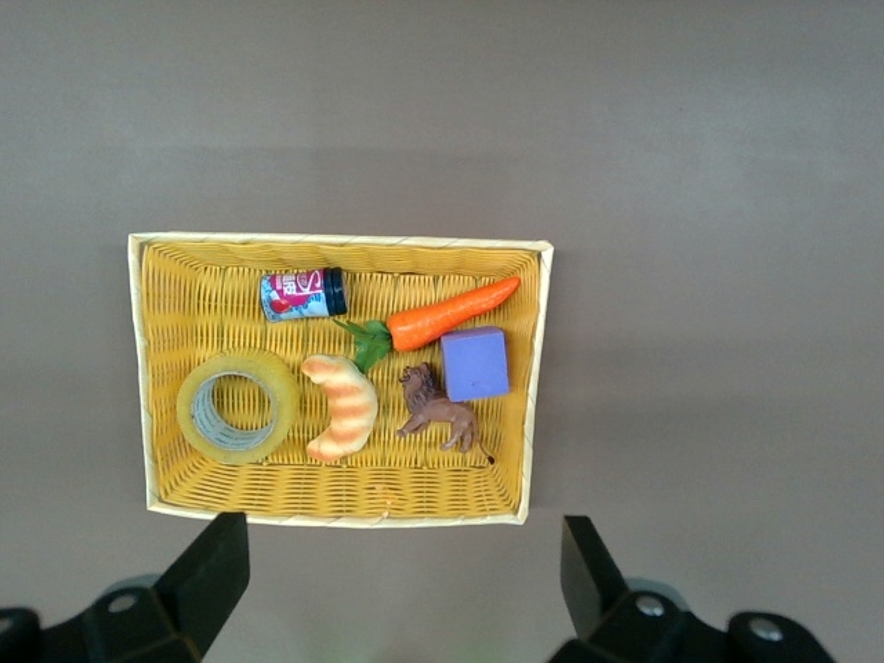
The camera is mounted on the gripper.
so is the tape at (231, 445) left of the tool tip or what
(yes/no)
yes
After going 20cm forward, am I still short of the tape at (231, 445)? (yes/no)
yes
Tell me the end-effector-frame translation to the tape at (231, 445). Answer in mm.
left 203mm, down 97mm, forward 371mm
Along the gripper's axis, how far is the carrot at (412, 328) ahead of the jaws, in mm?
~371mm
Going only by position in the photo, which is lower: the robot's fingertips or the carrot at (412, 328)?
the robot's fingertips
